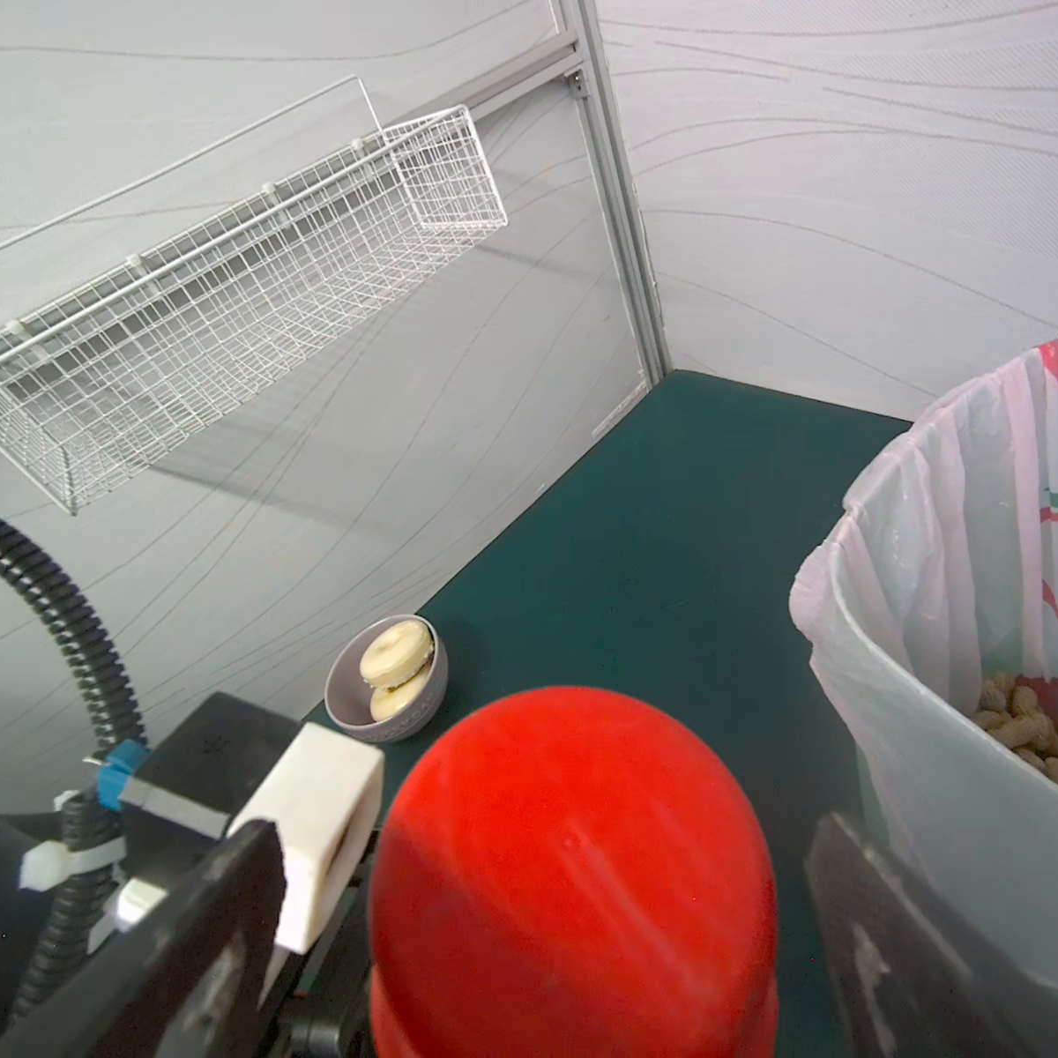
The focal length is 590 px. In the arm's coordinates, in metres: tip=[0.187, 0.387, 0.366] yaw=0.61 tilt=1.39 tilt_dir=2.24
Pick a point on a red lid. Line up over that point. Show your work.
Red lid: pixel (576, 861)
Where the gripper would land: (543, 853)
Gap right in the image ≈ 0.006 m
Gap up in the image ≈ -0.004 m
Image right, in the arm's axes = (cos(yaw), sin(yaw)) = (cos(0.61), sin(0.61)) = (0.820, 0.573)
Image up, in the arm's axes = (-sin(yaw), cos(yaw)) = (-0.573, 0.820)
Move = gap right * image right + gap up * image up = 0.006 * (0.820, 0.573) + (-0.004) * (-0.573, 0.820) = (0.007, 0.000) m
New position = tip + move = (0.187, 0.387) + (0.007, 0.000) = (0.194, 0.387) m
Length of the move = sqrt(0.007^2 + 0.000^2) = 0.007 m
Already lined up (within 0.02 m)? 0.007 < 0.02, so yes
